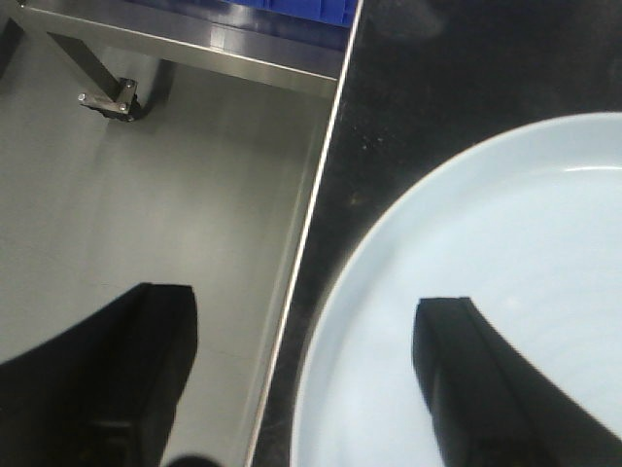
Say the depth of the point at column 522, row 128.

14.0 centimetres

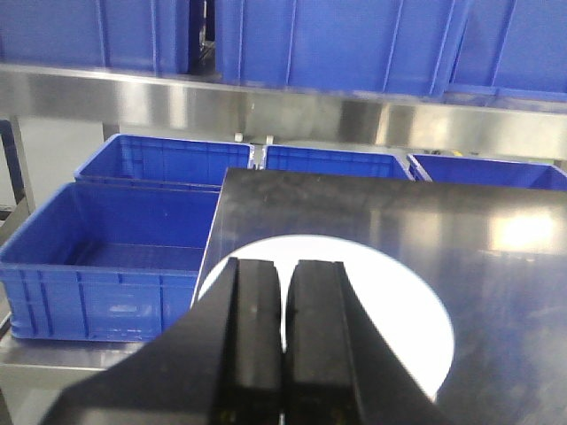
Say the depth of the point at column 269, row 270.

11.1 centimetres

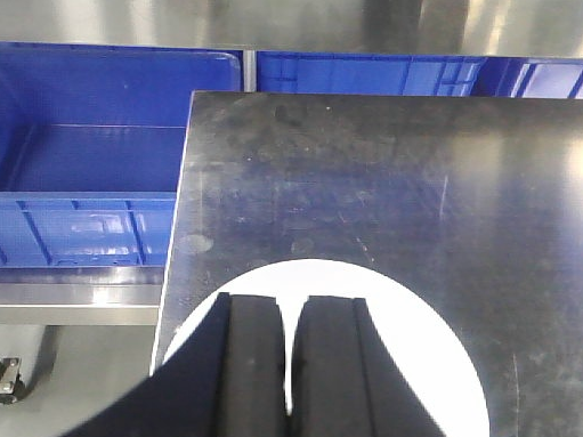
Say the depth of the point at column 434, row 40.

47.2 centimetres

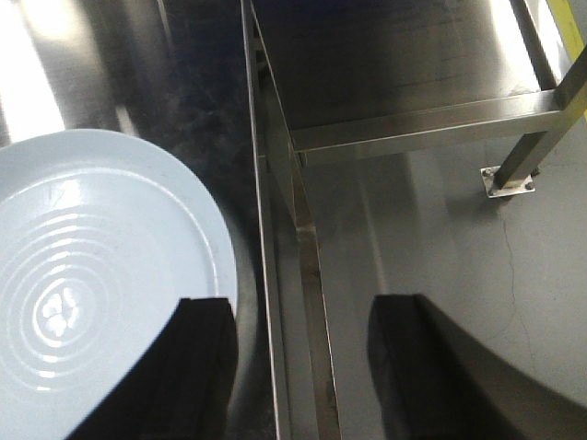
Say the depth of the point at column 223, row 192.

24.2 centimetres

